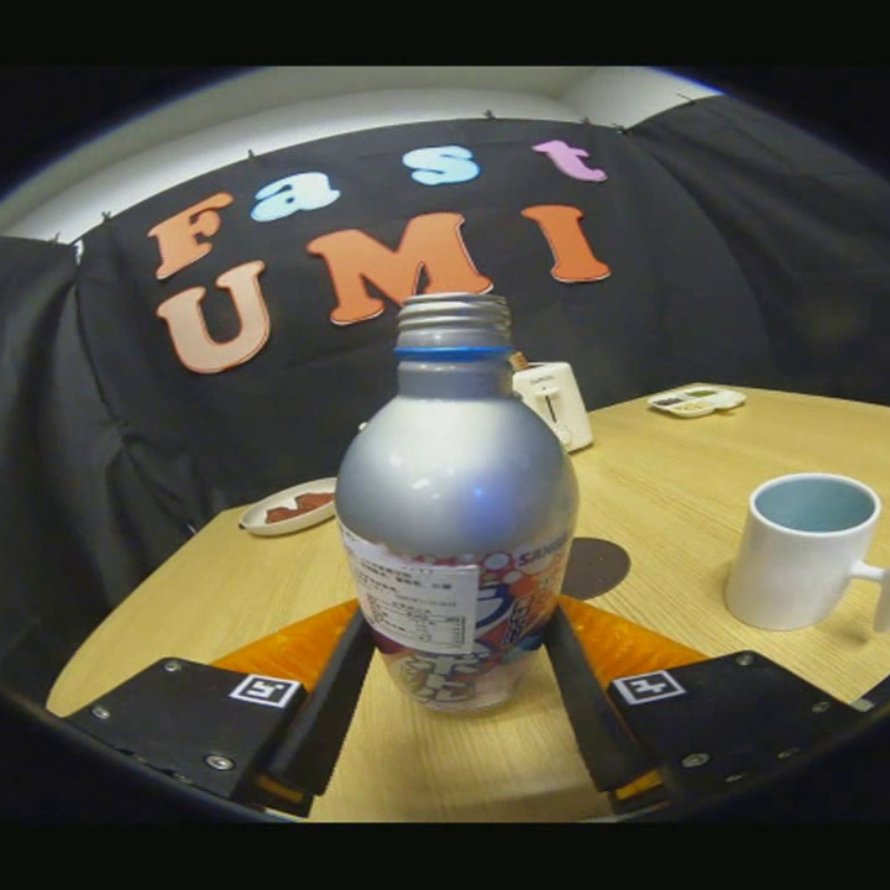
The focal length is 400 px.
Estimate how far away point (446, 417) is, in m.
0.090
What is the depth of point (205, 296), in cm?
64.2
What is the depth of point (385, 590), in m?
0.097
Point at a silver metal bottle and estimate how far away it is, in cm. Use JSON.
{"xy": [455, 477], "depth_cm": 8.5}
